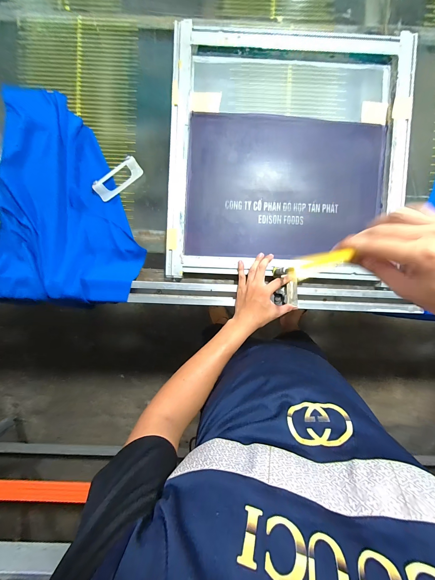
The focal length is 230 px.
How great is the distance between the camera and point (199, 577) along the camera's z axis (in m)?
0.153

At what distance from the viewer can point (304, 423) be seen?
268 millimetres

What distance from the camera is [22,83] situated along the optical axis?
0.531 meters

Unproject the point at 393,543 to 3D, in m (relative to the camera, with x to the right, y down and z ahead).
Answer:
(0.126, 0.181, 0.165)

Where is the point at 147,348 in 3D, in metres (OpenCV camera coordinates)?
(-0.449, 0.377, 1.484)

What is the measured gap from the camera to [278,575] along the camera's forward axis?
154 millimetres

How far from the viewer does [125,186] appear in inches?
21.97

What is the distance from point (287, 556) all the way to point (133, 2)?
0.979 m

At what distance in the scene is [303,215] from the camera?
565mm

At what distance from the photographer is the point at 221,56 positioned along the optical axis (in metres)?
0.541

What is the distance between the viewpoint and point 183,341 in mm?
1498

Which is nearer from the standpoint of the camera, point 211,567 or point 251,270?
point 211,567

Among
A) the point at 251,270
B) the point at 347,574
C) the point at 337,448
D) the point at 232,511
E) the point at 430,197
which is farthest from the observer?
the point at 430,197

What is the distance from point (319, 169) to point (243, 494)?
2.061 feet

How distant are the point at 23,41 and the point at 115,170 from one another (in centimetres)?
35.9

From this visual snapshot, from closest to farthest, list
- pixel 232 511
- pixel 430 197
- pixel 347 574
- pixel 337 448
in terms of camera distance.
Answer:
1. pixel 347 574
2. pixel 232 511
3. pixel 337 448
4. pixel 430 197

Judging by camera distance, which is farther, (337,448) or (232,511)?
(337,448)

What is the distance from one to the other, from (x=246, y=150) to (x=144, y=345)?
127.3 cm

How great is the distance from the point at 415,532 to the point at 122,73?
2.872ft

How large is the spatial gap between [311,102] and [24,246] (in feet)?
2.533

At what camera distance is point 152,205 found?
56.5 centimetres

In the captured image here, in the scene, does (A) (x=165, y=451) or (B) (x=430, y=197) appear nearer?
(A) (x=165, y=451)

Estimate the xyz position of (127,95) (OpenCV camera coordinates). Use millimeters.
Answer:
(-213, -462, 550)
